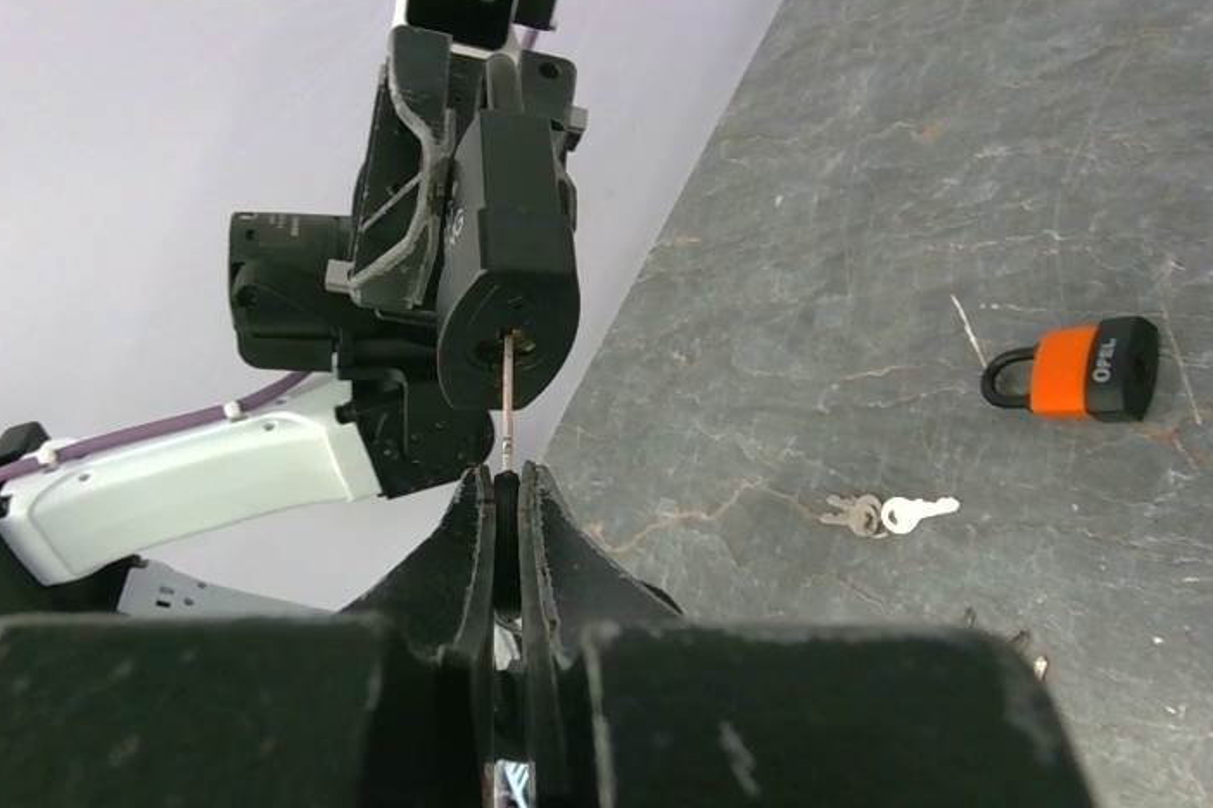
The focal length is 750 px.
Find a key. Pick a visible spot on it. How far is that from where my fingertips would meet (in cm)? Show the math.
Where the fingertips would meet: at (512, 482), depth ≈ 14.9 cm
Key: at (859, 510), depth ≈ 43.2 cm
Forward = object depth - fingertip depth = 43.2 - 14.9 = 28.3 cm
Right of the fingertips ≈ 20.0 cm
Down from the fingertips ≈ 4.9 cm
Straight-line distance = sqrt(forward^2 + right^2 + down^2) = sqrt(28.3^2 + 20.0^2 + 4.9^2) = 35.0 cm
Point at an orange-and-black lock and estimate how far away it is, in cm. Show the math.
Location: (1094, 363)
Opposite edges: (1070, 328), (1070, 416)
Size in pixels = 416 - 328 = 88 px
True size ≈ 4.2 cm
Distance from the camera = focal length * true size / size in pixels = 750 * 4.2 / 88 = 35.8 cm
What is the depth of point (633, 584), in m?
0.087
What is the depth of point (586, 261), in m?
0.799
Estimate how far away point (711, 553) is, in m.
0.524
